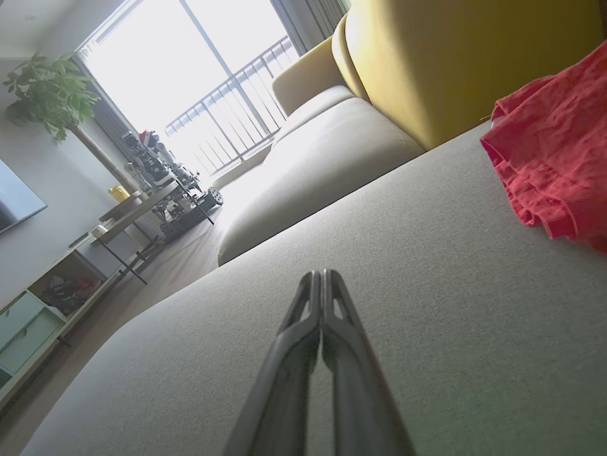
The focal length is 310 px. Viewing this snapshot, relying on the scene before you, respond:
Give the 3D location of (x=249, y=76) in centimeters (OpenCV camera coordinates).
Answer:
(-63.6, -179.2, 386.2)

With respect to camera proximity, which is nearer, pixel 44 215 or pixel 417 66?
pixel 417 66

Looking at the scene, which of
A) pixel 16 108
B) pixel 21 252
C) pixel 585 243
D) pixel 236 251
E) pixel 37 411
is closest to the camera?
pixel 585 243

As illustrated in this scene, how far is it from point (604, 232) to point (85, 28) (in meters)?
4.653

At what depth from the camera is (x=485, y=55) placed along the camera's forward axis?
519mm

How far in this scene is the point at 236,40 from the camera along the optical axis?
3.709 metres

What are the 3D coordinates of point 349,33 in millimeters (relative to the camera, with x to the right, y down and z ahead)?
(180, -752, 1254)

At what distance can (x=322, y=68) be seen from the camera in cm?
269.3

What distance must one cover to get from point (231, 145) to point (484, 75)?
3.970 m

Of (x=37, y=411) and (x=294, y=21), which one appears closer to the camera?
(x=37, y=411)

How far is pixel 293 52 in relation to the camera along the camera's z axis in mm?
3715

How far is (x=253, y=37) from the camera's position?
3.687m

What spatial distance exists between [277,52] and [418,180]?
3882 millimetres

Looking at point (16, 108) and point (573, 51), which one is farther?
point (16, 108)

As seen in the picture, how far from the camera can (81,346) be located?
206.9cm

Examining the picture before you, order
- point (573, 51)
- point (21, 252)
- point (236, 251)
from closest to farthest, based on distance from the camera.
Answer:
point (573, 51) < point (236, 251) < point (21, 252)

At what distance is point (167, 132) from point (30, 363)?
10.269 ft

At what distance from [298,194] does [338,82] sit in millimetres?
2282

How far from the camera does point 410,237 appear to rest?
29.8 centimetres

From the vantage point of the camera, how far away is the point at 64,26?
345.8 centimetres

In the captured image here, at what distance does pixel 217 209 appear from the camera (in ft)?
10.415

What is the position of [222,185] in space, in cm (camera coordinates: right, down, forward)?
(-106.5, -54.7, 420.7)

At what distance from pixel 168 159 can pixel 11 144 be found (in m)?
1.304
